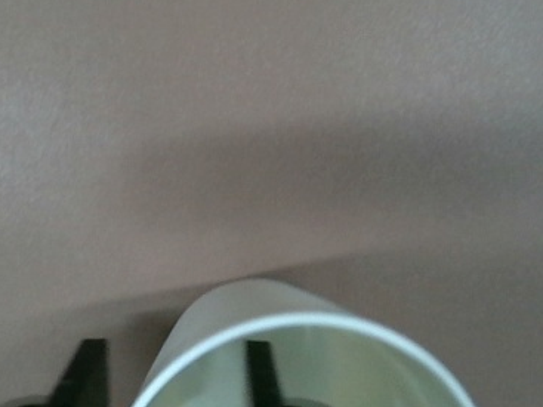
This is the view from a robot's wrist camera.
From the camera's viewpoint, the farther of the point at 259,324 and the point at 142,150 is the point at 142,150.
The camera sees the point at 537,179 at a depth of 20 centimetres.
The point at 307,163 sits 19 centimetres from the camera.
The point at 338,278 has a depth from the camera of 19 centimetres.
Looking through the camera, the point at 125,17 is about 18 centimetres away.
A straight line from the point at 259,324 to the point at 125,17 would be 11 centimetres long.
